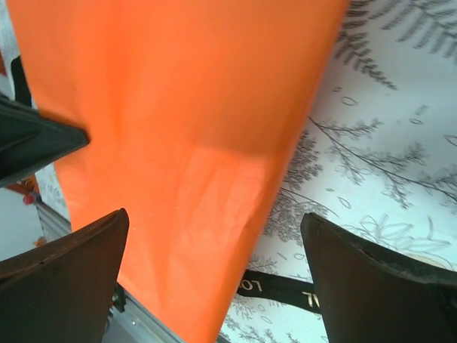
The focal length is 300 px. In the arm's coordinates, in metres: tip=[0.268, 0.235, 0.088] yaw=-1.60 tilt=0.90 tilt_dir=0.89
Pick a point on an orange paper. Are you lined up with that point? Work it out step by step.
Orange paper: at (189, 92)
Spot straight below the gripper: (245, 203)
Gap right in the image ~ -0.043 m
Gap up in the image ~ 0.057 m
Image right, in the arm's axes = (cos(yaw), sin(yaw)) = (cos(-1.60), sin(-1.60)) = (-0.029, -1.000)
Image up, in the arm's axes = (-sin(yaw), cos(yaw)) = (1.000, -0.029)
Move = gap right * image right + gap up * image up = -0.043 * (-0.029, -1.000) + 0.057 * (1.000, -0.029) = (0.058, 0.041) m
New position = tip + move = (0.268, 0.235) + (0.058, 0.041) = (0.326, 0.276) m
Length of the move = sqrt(0.058**2 + 0.041**2) = 0.071 m
Lined up (within 0.02 m)? 0.071 >= 0.02, so no
